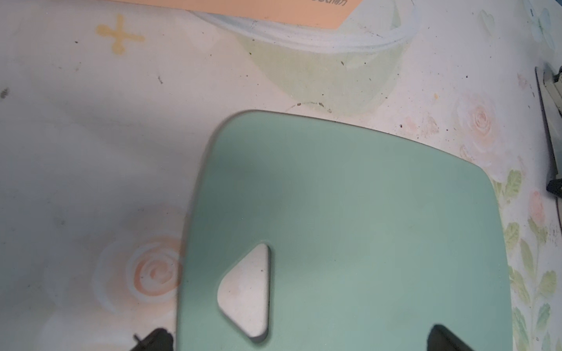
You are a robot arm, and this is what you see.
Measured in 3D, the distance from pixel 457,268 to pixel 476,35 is 29.1 cm.
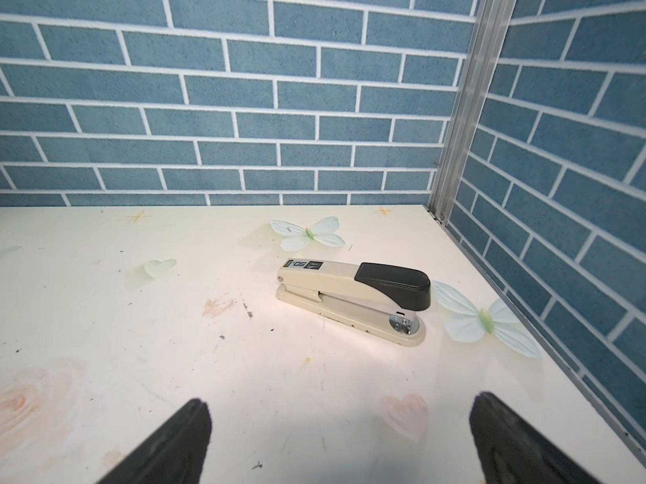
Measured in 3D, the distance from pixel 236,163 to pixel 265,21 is 18.3 cm.
